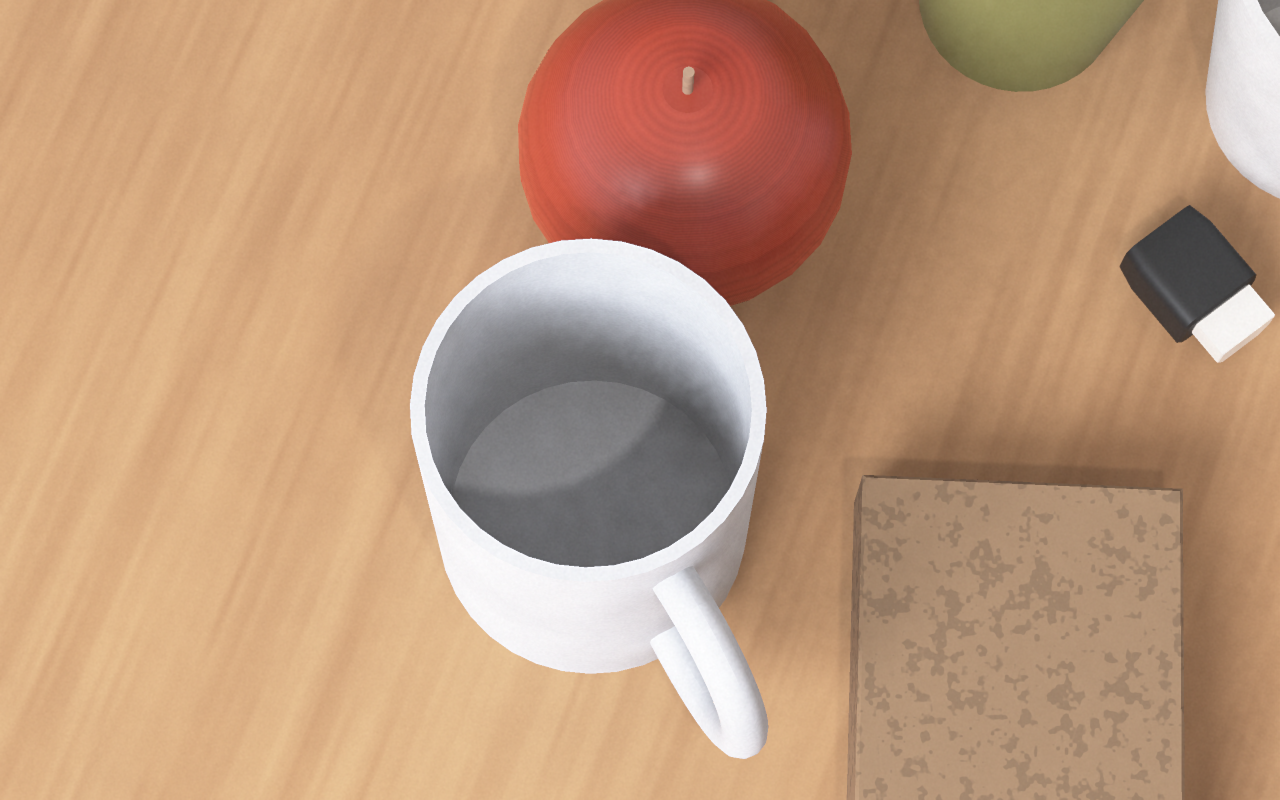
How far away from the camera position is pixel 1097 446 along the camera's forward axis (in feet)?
2.365

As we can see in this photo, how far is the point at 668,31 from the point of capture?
675 millimetres

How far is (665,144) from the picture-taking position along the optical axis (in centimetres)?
66.7

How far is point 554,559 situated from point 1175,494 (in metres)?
0.145

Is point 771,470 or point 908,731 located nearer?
point 908,731

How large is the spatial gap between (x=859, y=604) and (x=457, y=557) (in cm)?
9.6

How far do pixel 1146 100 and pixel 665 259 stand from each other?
0.569ft

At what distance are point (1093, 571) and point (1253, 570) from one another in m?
0.051

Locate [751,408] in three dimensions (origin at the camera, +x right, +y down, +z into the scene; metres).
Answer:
(0.023, 0.002, 0.621)

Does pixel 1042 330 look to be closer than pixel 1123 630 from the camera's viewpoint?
No

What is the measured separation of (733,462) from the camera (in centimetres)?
69.3

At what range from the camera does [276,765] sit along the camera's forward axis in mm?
699

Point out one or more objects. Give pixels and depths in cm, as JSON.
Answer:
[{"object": "plug", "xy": [1197, 284], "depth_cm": 71.4}]

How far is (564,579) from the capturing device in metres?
0.610

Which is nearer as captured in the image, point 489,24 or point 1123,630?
point 1123,630

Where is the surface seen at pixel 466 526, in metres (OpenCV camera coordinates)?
(-0.035, 0.026, 0.612)

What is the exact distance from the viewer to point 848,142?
694 millimetres

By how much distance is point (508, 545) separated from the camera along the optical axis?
0.709 m
